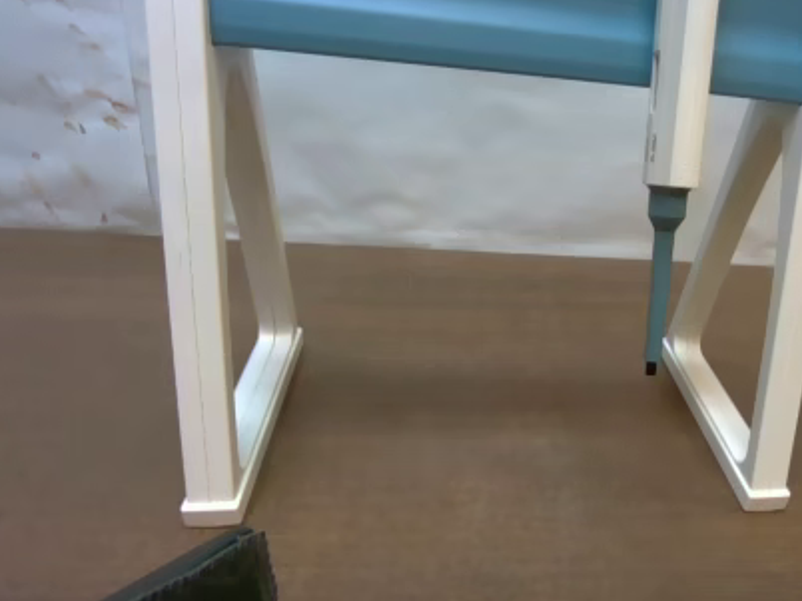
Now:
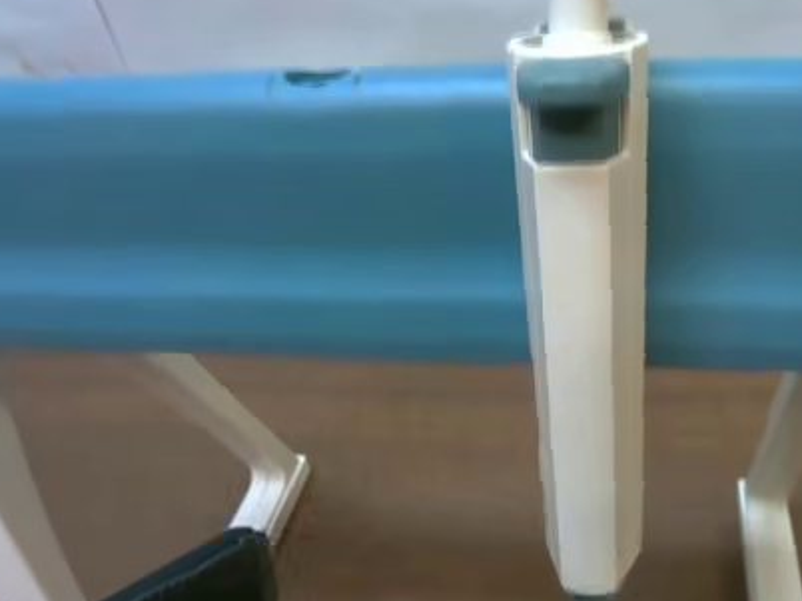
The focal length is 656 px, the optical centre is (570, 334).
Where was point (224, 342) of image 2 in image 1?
[432, 60]
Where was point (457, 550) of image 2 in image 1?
[452, 386]
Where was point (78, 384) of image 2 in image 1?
[10, 291]
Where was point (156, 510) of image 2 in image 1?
[145, 372]
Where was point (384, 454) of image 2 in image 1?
[364, 335]
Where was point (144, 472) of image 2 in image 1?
[120, 348]
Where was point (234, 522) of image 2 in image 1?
[246, 364]
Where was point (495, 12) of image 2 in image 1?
hidden
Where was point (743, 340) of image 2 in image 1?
[741, 80]
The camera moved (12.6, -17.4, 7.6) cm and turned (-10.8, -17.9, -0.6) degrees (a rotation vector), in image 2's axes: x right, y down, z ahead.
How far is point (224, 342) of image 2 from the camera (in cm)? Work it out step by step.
Match in image 1: (432, 60)
Lens distortion: small
Without the rotation = (432, 60) rotated by (10.8, 17.9, 0.6) degrees = (640, -95)
Shift in y = -95 − 342 = -437 px
Pixels from centre = -95 − 334 = -429 px
Depth = (focal length × move down − pixels from centre × move ahead) / shift = (656 × (-17.4) − (-429) × 7.6) / (-437) = (-11414.4 − (-3260.4)) / (-437) = -8154 / (-437) = 18.7 cm
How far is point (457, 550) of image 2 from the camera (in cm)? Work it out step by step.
Match in image 1: (452, 386)
Lens distortion: small
Without the rotation = (452, 386) rotated by (10.8, 17.9, 0.6) degrees = (659, 261)
Shift in y = 261 − 550 = -289 px
Pixels from centre = 261 − 334 = -73 px
Depth = (focal length × move down − pixels from centre × move ahead) / shift = (656 × (-17.4) − (-73) × 7.6) / (-289) = (-11414.4 − (-554.8)) / (-289) = -10859.6 / (-289) = 37.6 cm
